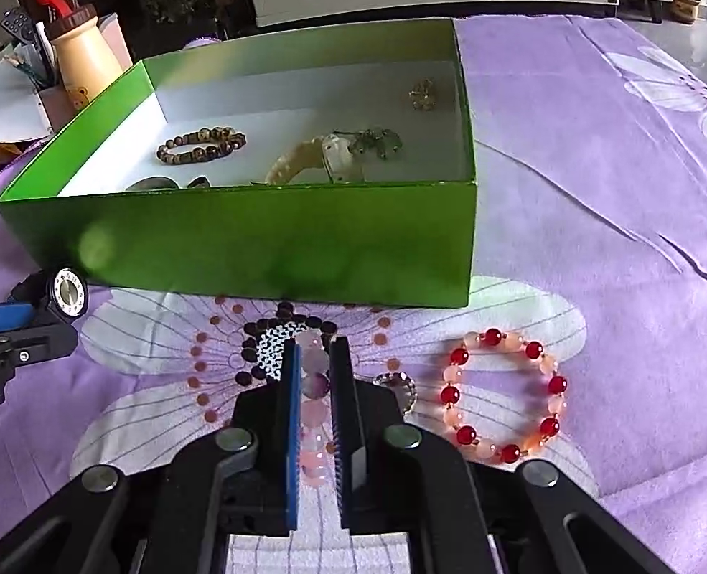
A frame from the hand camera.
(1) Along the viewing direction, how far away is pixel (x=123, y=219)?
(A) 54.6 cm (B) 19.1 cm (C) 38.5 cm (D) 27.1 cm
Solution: (B)
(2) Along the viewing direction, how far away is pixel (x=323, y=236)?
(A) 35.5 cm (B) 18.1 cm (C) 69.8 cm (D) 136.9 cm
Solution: (B)
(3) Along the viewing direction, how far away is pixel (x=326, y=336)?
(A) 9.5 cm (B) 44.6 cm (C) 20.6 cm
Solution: (C)
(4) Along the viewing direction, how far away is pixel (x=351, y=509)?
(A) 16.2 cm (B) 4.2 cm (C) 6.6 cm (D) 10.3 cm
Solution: (C)
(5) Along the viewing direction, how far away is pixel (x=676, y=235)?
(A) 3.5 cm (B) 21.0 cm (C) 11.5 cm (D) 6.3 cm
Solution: (B)
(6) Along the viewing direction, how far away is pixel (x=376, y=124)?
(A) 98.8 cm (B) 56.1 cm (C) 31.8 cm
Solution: (C)
